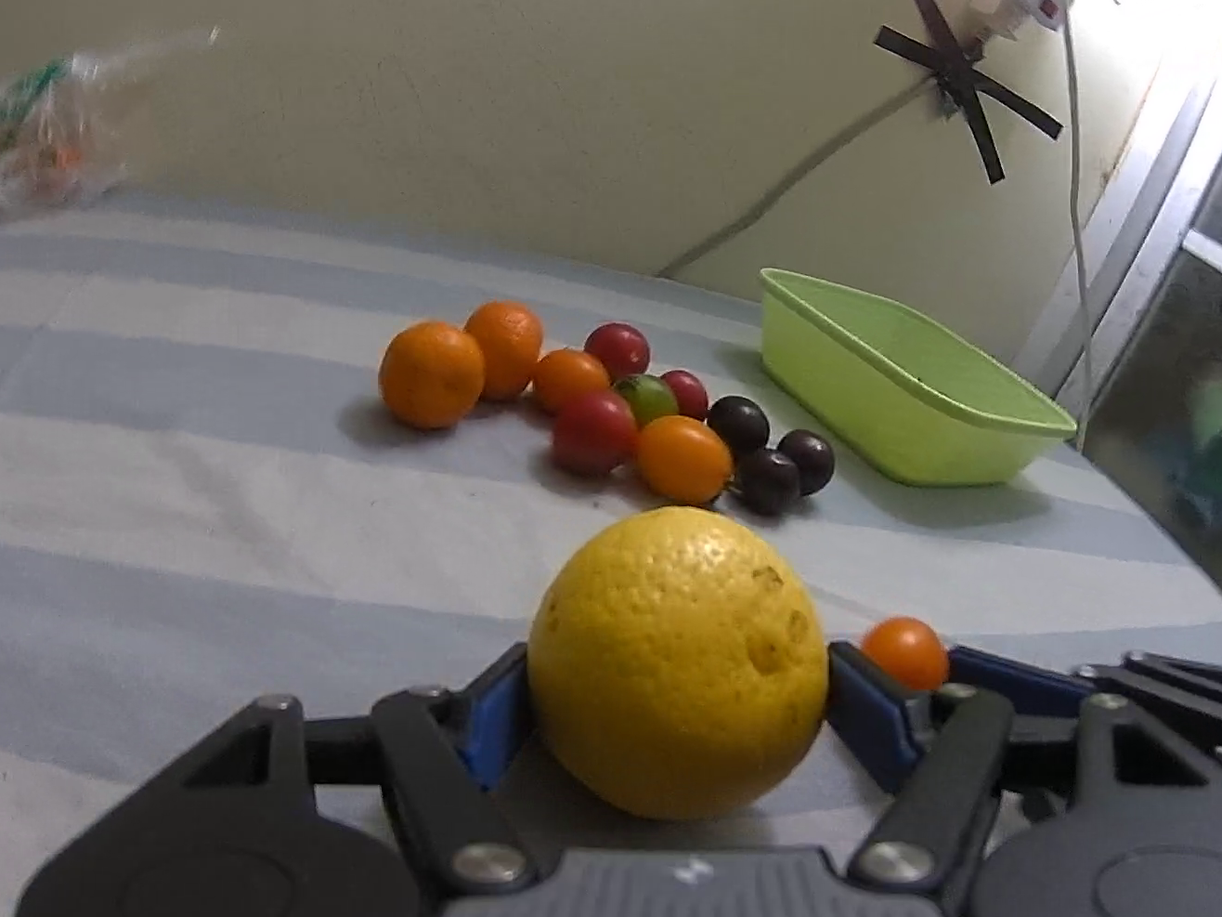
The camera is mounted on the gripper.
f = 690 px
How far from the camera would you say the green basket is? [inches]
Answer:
11.9 inches
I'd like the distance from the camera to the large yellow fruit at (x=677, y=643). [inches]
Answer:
4.5 inches
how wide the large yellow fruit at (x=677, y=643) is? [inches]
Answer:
2.3 inches
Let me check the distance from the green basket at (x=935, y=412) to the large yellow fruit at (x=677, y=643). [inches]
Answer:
9.0 inches
